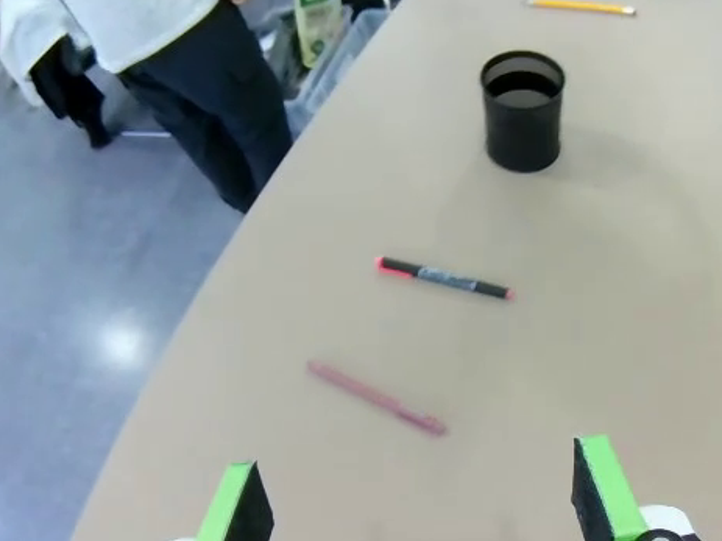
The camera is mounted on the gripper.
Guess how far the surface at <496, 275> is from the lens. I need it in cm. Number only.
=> 52.6
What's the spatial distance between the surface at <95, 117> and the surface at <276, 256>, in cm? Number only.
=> 204.4
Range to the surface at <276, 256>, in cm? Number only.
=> 59.7
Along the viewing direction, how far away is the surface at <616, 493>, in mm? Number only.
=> 105
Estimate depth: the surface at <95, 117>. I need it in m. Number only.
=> 2.217
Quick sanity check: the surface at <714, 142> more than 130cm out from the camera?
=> no
